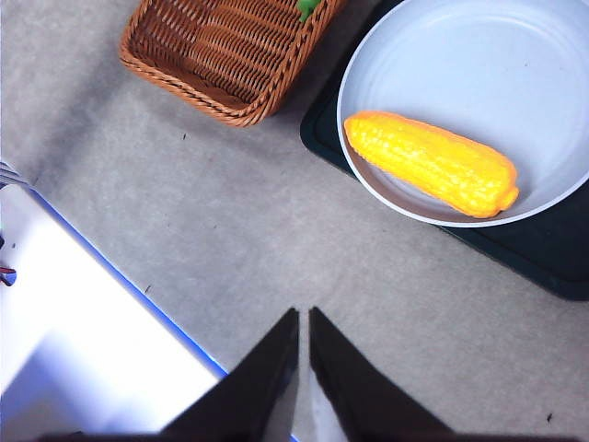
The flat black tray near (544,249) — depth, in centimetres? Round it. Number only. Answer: 29
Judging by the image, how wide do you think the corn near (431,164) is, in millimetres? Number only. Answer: 47
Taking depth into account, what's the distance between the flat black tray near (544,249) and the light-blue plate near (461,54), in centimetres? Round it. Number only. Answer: 17
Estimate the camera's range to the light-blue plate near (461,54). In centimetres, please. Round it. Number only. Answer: 34
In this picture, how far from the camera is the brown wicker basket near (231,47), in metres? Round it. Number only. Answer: 0.42
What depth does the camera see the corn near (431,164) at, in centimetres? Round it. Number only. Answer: 29
